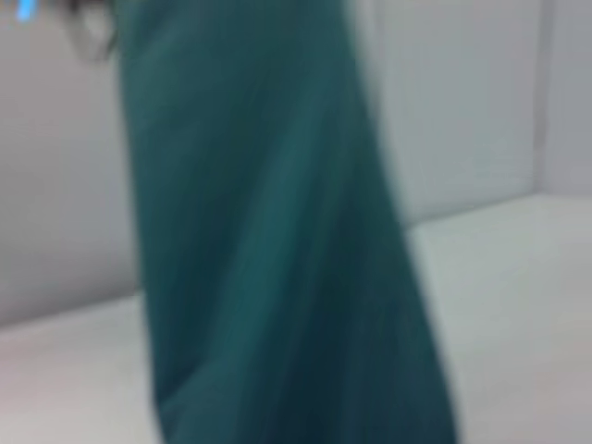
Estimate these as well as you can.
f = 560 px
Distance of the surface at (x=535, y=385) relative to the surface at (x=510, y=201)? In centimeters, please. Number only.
77.2
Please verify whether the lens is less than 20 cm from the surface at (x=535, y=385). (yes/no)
No.
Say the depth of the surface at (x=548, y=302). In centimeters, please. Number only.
63.3
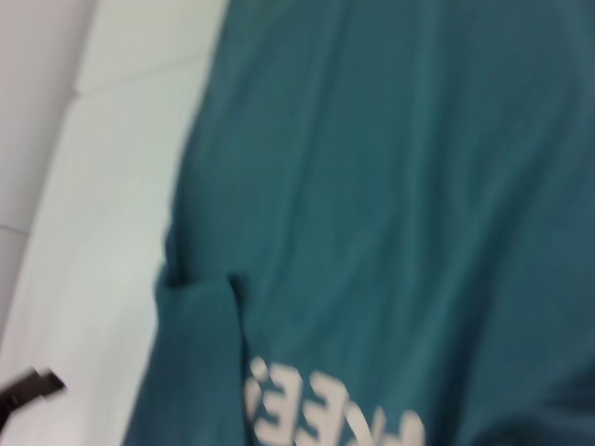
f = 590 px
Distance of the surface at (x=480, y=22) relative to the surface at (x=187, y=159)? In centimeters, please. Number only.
30.3
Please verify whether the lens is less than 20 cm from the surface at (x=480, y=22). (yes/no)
No.
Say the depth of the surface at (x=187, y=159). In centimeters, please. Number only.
57.5
